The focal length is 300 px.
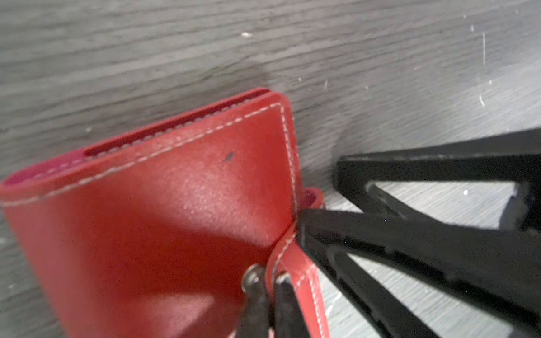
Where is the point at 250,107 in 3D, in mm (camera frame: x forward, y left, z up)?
(84, 5, 16)

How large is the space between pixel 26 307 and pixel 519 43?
0.820ft

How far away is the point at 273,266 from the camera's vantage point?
3.87 inches

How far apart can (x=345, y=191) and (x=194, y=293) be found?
0.07m

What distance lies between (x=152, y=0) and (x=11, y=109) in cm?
4.3

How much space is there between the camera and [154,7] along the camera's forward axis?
0.257 ft

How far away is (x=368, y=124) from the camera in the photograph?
0.427 ft

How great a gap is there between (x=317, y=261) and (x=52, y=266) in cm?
7.0

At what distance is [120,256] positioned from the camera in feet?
0.24

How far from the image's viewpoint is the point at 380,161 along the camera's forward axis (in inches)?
4.43

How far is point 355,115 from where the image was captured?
12.5 centimetres

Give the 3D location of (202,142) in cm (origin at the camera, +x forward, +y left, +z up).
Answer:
(7.8, 1.7, 0.7)

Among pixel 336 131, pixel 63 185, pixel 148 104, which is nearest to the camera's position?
pixel 63 185

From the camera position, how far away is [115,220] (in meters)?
0.07

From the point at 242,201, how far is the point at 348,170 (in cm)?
5.2

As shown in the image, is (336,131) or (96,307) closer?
(96,307)

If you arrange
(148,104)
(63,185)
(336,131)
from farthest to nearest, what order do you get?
1. (336,131)
2. (148,104)
3. (63,185)

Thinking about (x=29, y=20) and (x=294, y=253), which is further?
(x=294, y=253)

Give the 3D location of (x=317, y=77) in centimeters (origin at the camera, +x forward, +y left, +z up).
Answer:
(11.1, -1.7, 3.2)

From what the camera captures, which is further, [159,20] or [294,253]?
[294,253]

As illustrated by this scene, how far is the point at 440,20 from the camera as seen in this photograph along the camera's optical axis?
0.14m

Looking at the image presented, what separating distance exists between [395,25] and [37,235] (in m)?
0.14

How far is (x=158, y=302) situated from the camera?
0.08 m
